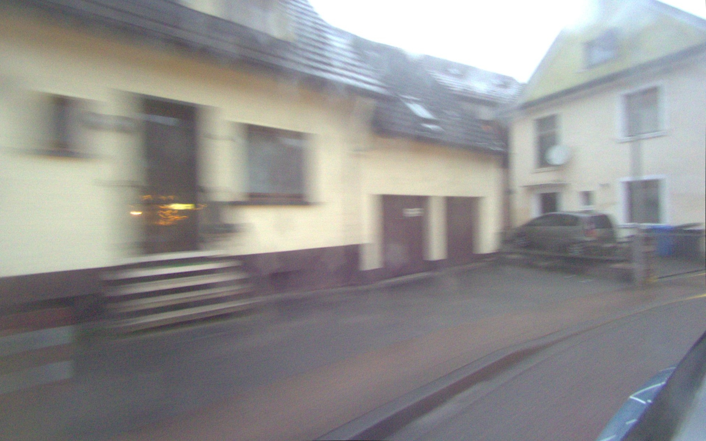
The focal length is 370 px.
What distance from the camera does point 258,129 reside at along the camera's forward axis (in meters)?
6.58

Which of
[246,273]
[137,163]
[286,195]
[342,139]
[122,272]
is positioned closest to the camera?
[122,272]

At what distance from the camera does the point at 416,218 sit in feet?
31.2

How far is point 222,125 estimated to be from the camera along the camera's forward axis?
602 centimetres

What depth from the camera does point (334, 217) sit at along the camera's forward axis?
752 centimetres

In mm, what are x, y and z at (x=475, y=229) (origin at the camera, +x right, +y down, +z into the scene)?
(3986, 400, 11441)

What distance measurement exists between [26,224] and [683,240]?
16585 millimetres

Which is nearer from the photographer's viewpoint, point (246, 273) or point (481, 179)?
point (246, 273)

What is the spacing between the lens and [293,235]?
6885mm

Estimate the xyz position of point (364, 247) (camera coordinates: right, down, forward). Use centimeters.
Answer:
(36, 65, 798)

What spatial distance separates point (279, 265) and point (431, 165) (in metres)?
5.04

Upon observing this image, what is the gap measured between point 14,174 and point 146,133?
1626mm

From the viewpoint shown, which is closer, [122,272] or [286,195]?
[122,272]

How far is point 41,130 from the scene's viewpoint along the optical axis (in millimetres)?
5015

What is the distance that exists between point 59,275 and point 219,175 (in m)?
2.48

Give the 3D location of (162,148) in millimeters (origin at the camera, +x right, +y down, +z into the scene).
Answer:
(-2874, -1010, 5653)

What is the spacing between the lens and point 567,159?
15.7 m

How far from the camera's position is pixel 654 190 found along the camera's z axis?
15571mm

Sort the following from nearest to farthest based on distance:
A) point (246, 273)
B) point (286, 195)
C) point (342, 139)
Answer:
point (246, 273), point (286, 195), point (342, 139)

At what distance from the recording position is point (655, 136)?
13.1m

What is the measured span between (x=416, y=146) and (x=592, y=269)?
213 inches

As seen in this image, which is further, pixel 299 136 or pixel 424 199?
pixel 424 199

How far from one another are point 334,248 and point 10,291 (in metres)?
4.86
